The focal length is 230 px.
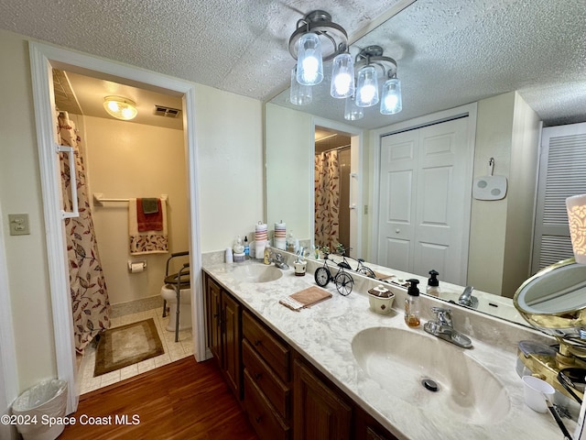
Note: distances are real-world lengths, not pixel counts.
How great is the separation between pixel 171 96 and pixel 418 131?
6.18ft

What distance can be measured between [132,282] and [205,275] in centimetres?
152

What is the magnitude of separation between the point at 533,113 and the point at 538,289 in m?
0.61

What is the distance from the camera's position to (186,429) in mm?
1310

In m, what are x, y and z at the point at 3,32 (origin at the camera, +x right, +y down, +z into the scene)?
(-1.49, -0.96, 1.18)

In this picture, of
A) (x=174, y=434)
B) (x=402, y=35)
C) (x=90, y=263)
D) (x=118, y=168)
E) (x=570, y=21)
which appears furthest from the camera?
(x=118, y=168)

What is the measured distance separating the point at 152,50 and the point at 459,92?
5.40ft

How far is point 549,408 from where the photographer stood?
1.70ft

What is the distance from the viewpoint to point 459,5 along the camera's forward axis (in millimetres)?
889

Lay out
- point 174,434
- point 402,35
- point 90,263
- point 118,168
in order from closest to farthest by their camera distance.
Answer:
point 402,35
point 174,434
point 90,263
point 118,168

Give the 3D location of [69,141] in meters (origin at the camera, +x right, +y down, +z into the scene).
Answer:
(-1.81, -0.63, 1.85)

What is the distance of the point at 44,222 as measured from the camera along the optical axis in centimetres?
131

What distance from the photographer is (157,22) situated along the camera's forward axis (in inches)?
44.0

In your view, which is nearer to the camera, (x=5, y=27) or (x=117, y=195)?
(x=5, y=27)

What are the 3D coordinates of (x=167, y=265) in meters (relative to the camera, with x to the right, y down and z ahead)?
(-1.44, 0.52, 2.62)

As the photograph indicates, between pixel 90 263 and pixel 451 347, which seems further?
pixel 90 263

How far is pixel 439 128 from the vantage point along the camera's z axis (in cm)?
101

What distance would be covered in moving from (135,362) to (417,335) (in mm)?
2128

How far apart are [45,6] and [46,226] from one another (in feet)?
3.54

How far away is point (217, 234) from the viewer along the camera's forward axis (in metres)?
1.89

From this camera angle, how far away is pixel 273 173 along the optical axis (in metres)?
2.04

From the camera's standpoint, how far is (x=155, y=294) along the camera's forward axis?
2.80m

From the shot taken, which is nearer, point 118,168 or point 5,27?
point 5,27
